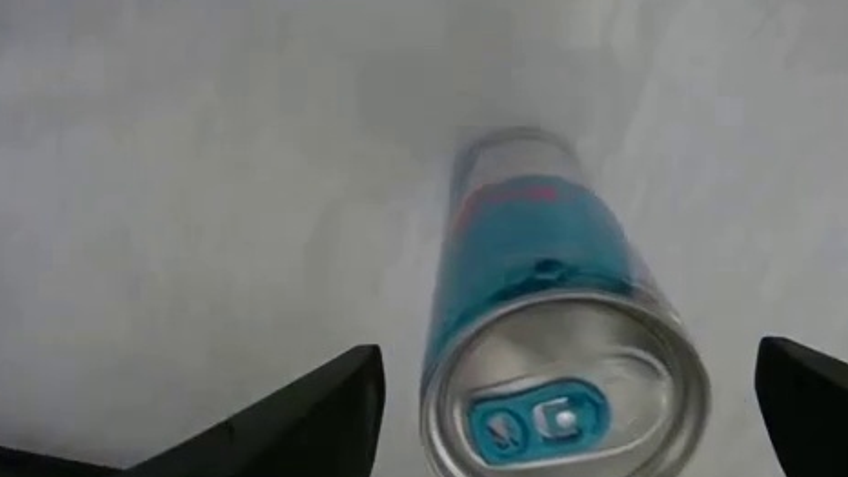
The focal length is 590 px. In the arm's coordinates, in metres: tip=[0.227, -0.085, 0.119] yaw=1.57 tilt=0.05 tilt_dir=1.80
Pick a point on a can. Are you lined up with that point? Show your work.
Can: pixel (566, 381)
Spot straight below the gripper: (564, 378)
Offset right in the image ≈ 0.000 m
Offset up in the image ≈ 0.002 m
Image right, in the arm's axes = (cos(yaw), sin(yaw)) = (cos(1.57), sin(1.57)) = (0.001, 1.000)
Image up, in the arm's axes = (-sin(yaw), cos(yaw)) = (-1.000, 0.001)
Move = offset right × image right + offset up × image up = 0.000 × (0.001, 1.000) + 0.002 × (-1.000, 0.001) = (-0.002, 0.000) m
Goal = tip + move = (0.227, -0.085) + (-0.002, 0.000) = (0.225, -0.085) m
Distance to move = √((-0.002)² + 0.000²) = 0.002 m
Lined up (within 0.02 m)? 0.002 < 0.02, so yes
